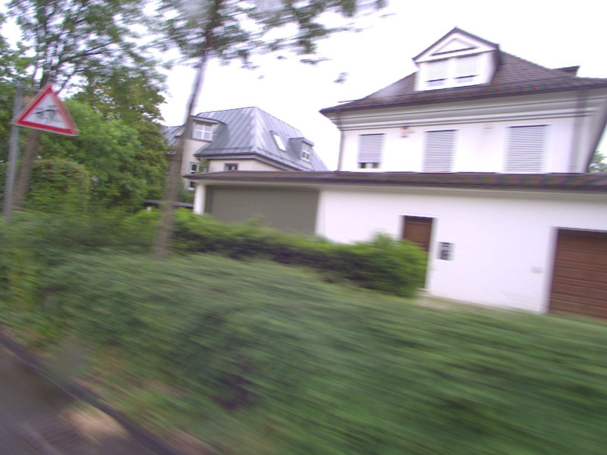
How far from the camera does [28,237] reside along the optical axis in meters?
5.37

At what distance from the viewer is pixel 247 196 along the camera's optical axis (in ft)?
52.6

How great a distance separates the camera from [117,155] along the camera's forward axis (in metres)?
18.7

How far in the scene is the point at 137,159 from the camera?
22068 millimetres

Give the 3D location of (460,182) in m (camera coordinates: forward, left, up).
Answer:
(11.20, -4.58, 1.26)

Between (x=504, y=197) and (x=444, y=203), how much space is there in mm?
1591

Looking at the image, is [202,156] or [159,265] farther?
[202,156]

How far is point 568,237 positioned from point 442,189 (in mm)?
3365

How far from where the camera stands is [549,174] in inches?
450

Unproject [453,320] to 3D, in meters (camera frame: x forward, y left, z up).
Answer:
(7.66, -3.03, -1.81)

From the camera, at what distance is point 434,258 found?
11517mm

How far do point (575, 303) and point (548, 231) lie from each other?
6.34 feet

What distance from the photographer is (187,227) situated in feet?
28.1

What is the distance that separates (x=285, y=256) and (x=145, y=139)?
17419mm

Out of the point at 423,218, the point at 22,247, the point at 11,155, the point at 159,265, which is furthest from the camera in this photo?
the point at 11,155

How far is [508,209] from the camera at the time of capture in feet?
34.7

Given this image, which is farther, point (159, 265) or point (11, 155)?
point (11, 155)

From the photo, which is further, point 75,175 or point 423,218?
point 75,175

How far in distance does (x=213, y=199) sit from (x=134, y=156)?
6.50 meters

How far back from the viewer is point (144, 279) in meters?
3.96

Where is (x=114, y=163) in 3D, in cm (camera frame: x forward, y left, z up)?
(1796, 925, 298)

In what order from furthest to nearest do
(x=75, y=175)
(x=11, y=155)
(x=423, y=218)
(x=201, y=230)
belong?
(x=11, y=155) → (x=75, y=175) → (x=423, y=218) → (x=201, y=230)

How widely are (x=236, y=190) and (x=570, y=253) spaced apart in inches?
473
